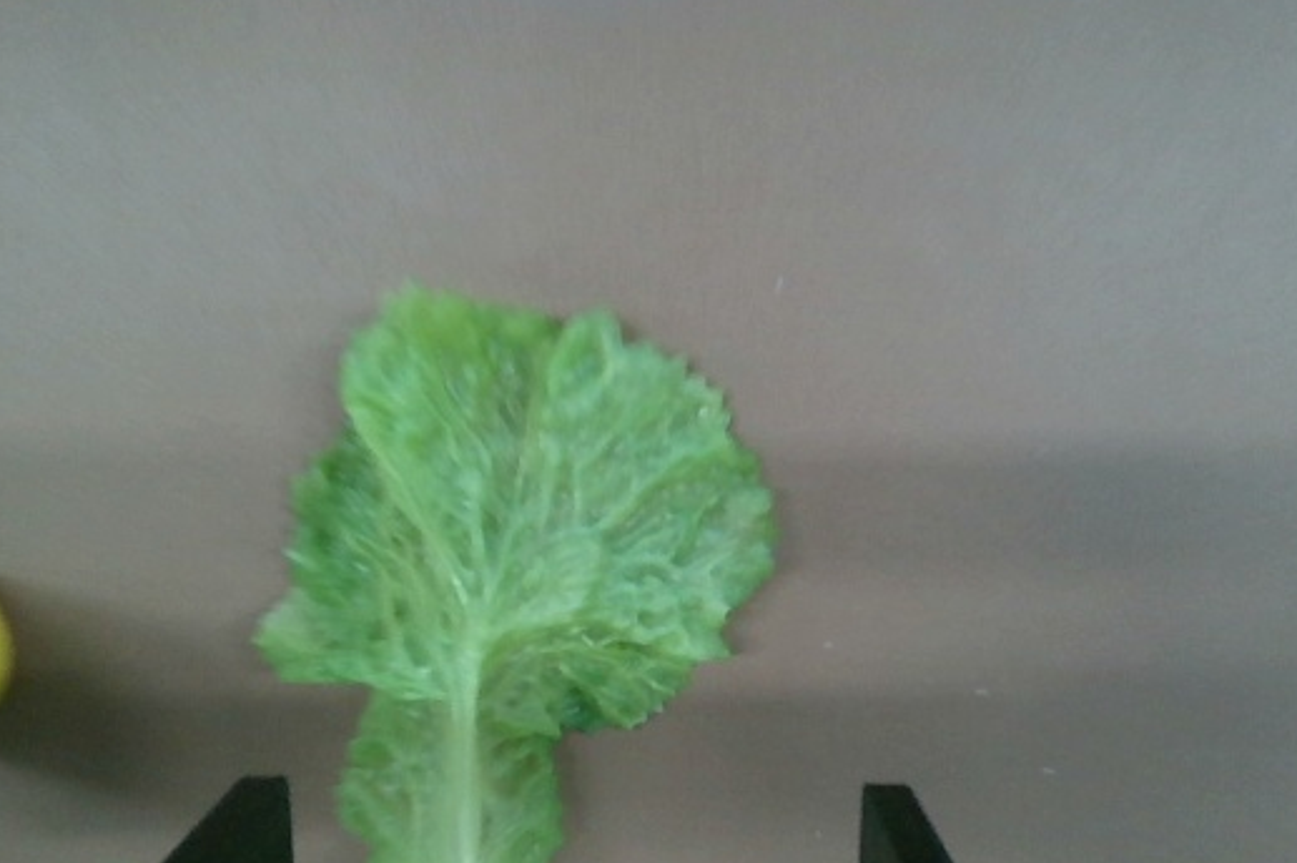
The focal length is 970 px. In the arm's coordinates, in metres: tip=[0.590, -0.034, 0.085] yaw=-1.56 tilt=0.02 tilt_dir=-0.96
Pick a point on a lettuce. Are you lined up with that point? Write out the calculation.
Lettuce: pixel (533, 513)
Spot straight below the gripper: (597, 661)
Offset right in the picture ≈ -0.015 m
Offset up in the picture ≈ 0.038 m
Picture right, in the arm's axes = (cos(yaw), sin(yaw)) = (cos(-1.56), sin(-1.56)) = (0.011, -1.000)
Picture up, in the arm's axes = (-sin(yaw), cos(yaw)) = (1.000, 0.011)
Move = offset right * picture right + offset up * picture up = -0.015 * (0.011, -1.000) + 0.038 * (1.000, 0.011) = (0.038, 0.015) m
Goal = tip + move = (0.590, -0.034) + (0.038, 0.015) = (0.628, -0.019) m
Distance to move = sqrt(0.038^2 + 0.015^2) = 0.041 m
Lined up (within 0.02 m)? 0.041 >= 0.02, so no
